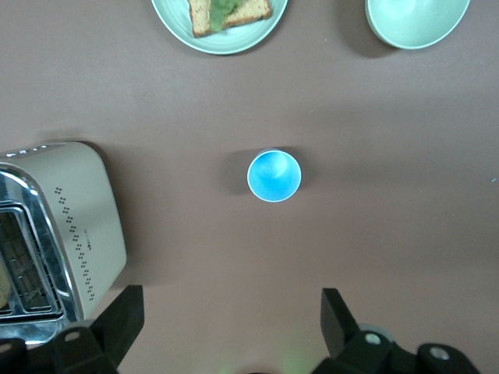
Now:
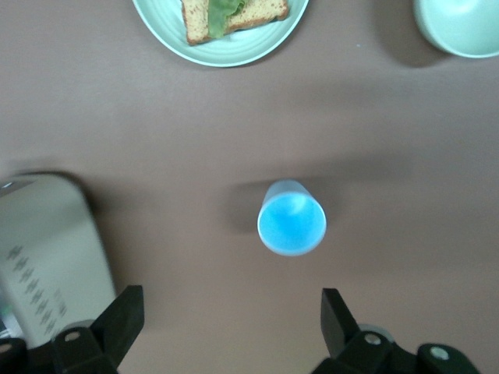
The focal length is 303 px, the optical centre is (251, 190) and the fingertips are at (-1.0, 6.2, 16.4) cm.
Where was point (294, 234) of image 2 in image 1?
[277, 188]
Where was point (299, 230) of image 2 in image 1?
[280, 185]
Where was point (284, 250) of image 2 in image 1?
[269, 199]
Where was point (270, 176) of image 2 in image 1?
[257, 145]
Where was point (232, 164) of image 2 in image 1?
[226, 134]
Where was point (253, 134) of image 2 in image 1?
[243, 110]
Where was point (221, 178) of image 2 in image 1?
[217, 145]
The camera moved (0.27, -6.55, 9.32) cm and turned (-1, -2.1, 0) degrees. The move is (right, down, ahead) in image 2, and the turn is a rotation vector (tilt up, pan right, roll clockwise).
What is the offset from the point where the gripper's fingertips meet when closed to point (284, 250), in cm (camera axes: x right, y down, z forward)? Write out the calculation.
Match in image 1: (269, 199)
Lens distortion: small
Without the rotation = (269, 199) rotated by (1, 2.1, 0) degrees = (280, 194)
Shift in y = 194 - 250 = -56 px
Pixels from centre = 194 - 190 = 4 px
Depth = (focal length * move down - pixels from centre * move ahead) / shift = (303 * (-6.55) - 4 * 9.32) / (-56) = (-1984.65 - 37.28) / (-56) = -2021.93 / (-56) = 36.1 cm
Right of the camera = (x - centre x) * depth / focal length = (284 - 251) * 36.1 / 303 = 3.9 cm
Down from the camera = (y - centre y) * depth / focal length = (250 - 190) * 36.1 / 303 = 7.1 cm
From the fingertips = (right, down, depth) - fingertips = (3.9, 7.1, 36.1) - (-1.0, 6.2, 16.4) = (4.9, 0.9, 19.7) cm
Between the fingers? no
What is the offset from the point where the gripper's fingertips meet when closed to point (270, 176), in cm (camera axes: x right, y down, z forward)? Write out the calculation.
Match in image 1: (257, 145)
Lens distortion: small
Without the rotation = (257, 145) rotated by (1, 2.1, 0) degrees = (268, 140)
Shift in y = 140 - 176 = -36 px
Pixels from centre = 140 - 190 = -50 px
Depth = (focal length * move down - pixels from centre * move ahead) / shift = (303 * (-6.55) - (-50) * 9.32) / (-36) = (-1984.65 - (-466)) / (-36) = -1518.65 / (-36) = 42.2 cm
Right of the camera = (x - centre x) * depth / focal length = (270 - 251) * 42.2 / 303 = 2.6 cm
Down from the camera = (y - centre y) * depth / focal length = (176 - 190) * 42.2 / 303 = -1.9 cm
From the fingertips = (right, down, depth) - fingertips = (2.6, -1.9, 42.2) - (-1.0, 6.2, 16.4) = (3.6, -8.1, 25.8) cm
Between the fingers? no
